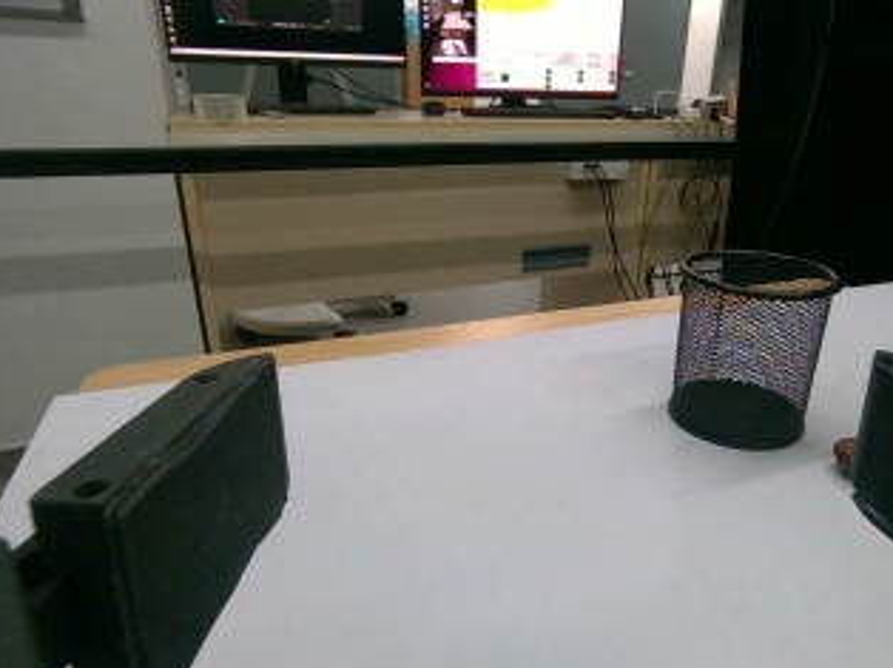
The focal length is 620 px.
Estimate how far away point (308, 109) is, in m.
1.56
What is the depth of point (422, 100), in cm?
174.5
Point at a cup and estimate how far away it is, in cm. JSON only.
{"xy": [752, 348], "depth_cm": 34.0}
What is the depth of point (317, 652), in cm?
22.4
